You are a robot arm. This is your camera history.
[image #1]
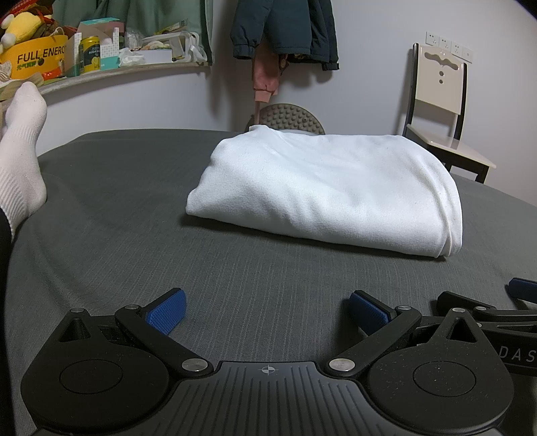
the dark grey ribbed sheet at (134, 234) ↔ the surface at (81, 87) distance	61.6 centimetres
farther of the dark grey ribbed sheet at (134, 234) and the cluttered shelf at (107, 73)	The cluttered shelf
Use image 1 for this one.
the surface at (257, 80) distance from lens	96.9 centimetres
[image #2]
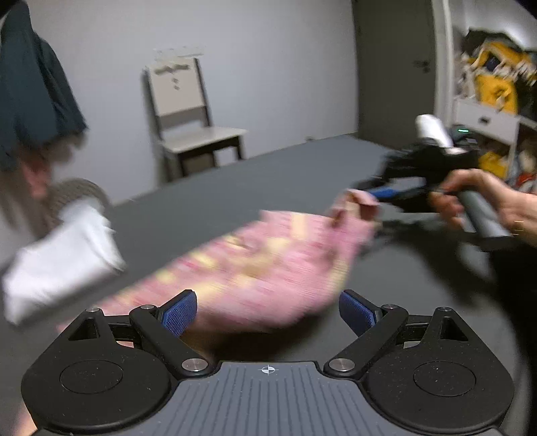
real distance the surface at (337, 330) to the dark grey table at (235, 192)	36.1 centimetres
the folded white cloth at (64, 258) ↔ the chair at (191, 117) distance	141.8 centimetres
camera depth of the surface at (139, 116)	127.4 centimetres
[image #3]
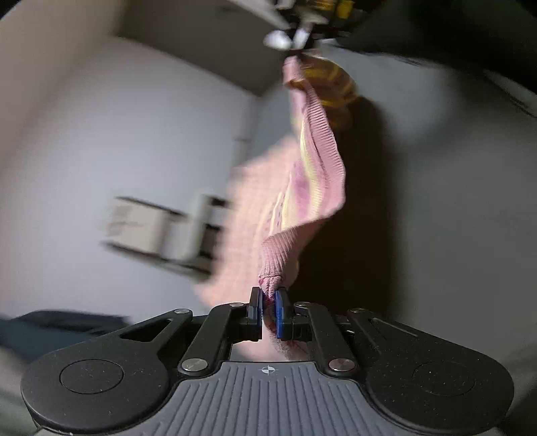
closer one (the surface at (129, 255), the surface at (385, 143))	The surface at (385, 143)
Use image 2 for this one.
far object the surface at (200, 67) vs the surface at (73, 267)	The surface at (200, 67)
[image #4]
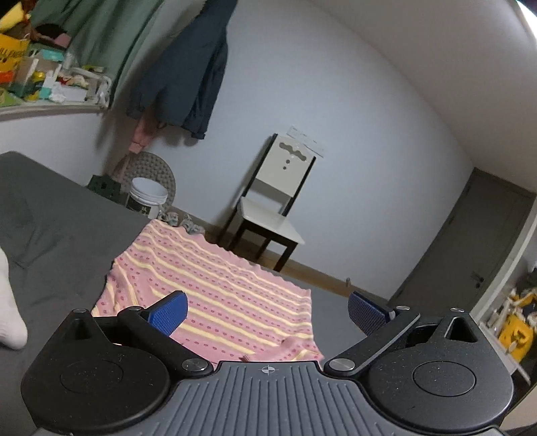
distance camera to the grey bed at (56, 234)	40.0 centimetres
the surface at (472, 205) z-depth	208.4 centimetres
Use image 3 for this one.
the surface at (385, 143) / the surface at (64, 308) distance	165.6 centimetres
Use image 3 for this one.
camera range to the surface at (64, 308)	105.9 centimetres
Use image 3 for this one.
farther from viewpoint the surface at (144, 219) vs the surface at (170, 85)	The surface at (170, 85)
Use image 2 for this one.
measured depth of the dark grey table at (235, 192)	51.4 centimetres
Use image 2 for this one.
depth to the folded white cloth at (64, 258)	30.6 centimetres
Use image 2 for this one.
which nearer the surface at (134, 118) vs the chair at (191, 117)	The surface at (134, 118)
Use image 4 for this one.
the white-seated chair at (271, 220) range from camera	154.6 centimetres
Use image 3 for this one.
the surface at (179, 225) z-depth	152.1 centimetres
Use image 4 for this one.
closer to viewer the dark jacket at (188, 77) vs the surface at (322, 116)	The dark jacket at (188, 77)
